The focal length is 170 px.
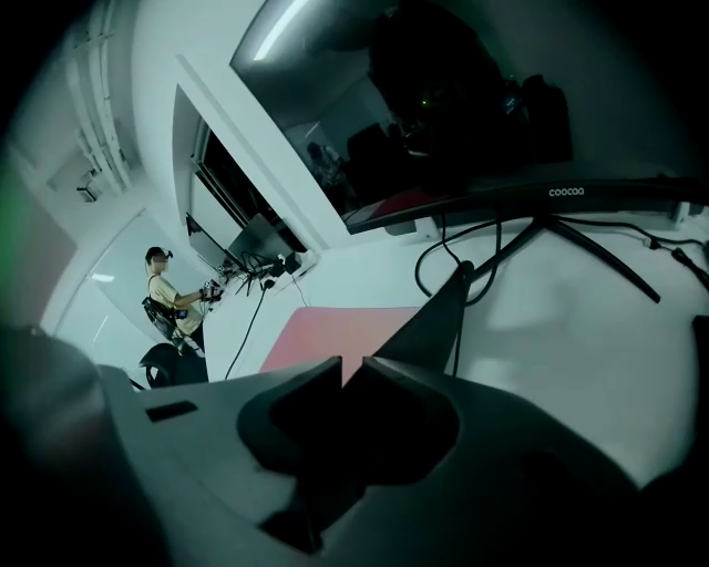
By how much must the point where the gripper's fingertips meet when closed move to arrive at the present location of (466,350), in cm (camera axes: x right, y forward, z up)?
(13.5, 5.3, -3.0)

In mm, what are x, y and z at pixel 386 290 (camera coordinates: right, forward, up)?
(60, 304, -24)

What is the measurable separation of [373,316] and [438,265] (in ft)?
0.466

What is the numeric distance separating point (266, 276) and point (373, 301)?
28.74 inches

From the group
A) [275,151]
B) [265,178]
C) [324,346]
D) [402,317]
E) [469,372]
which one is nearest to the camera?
[469,372]

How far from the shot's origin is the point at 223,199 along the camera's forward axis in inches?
41.98

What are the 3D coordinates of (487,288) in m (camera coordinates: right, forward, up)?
(0.169, 0.178, -0.014)

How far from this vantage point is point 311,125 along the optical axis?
17.0 centimetres

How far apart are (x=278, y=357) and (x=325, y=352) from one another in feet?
0.436

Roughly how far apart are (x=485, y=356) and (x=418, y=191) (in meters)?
0.207

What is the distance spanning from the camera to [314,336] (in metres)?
0.314

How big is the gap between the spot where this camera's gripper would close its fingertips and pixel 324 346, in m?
0.194

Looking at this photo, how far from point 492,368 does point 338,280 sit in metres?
0.350

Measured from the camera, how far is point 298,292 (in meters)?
0.488

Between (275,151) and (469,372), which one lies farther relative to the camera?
(275,151)

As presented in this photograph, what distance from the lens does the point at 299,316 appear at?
392 millimetres

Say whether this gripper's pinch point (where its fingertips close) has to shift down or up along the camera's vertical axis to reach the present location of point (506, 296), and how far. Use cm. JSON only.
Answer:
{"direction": "up", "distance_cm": 2.9}

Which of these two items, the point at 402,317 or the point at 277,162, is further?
the point at 277,162

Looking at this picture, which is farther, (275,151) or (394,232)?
(275,151)

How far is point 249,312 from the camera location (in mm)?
607

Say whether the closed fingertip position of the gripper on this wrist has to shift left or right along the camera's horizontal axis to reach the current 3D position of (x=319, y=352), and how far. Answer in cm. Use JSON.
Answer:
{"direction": "left", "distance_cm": 5.3}

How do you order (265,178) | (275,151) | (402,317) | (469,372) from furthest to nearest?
(265,178)
(275,151)
(402,317)
(469,372)

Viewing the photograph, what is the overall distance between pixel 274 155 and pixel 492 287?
0.670 m

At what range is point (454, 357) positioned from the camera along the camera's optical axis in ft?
0.531

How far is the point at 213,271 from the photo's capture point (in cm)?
197.1

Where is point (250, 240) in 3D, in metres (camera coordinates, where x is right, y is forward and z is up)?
(-0.519, 0.758, 0.185)

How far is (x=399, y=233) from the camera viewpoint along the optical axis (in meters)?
0.373
